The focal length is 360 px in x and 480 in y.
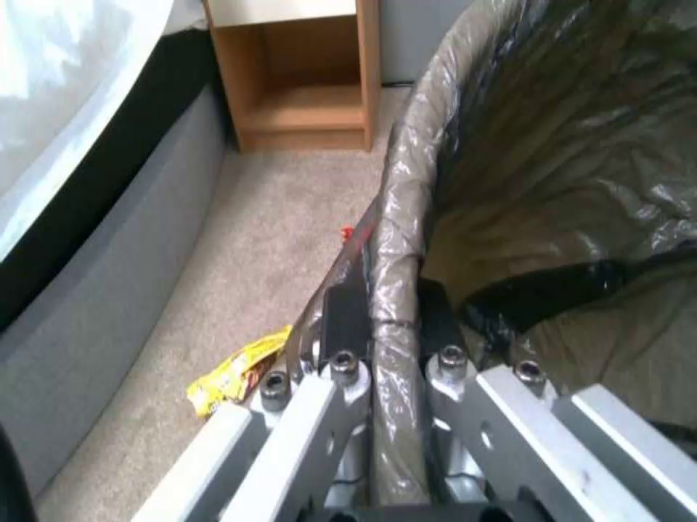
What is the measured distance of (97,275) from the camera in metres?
0.57

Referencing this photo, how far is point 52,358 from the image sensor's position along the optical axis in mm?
506

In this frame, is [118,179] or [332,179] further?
[332,179]

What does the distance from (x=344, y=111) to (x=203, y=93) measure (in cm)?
37.0

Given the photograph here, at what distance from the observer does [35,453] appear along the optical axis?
493 millimetres

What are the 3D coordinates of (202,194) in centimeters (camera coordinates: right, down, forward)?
(-35.0, -13.1, 86.5)

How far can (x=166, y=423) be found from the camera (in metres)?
0.59

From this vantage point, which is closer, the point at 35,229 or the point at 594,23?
the point at 594,23

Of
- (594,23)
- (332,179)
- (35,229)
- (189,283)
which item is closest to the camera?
(594,23)

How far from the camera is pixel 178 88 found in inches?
30.44

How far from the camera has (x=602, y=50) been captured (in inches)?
6.61

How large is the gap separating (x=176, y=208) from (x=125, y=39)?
0.27 meters

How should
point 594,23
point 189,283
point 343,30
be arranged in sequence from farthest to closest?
point 343,30 → point 189,283 → point 594,23

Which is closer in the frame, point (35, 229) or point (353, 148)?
point (35, 229)

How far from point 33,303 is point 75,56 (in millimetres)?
262

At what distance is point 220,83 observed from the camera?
95.1 cm

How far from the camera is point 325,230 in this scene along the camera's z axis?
821mm

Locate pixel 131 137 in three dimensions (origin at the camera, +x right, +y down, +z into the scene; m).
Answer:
(-0.392, -0.176, 0.645)

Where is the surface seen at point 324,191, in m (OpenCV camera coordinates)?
(-0.059, -0.141, 0.901)

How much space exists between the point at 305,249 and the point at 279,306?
0.13 meters

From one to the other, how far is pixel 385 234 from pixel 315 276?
0.63m

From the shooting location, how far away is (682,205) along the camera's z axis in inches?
7.67

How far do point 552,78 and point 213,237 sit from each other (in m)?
0.80
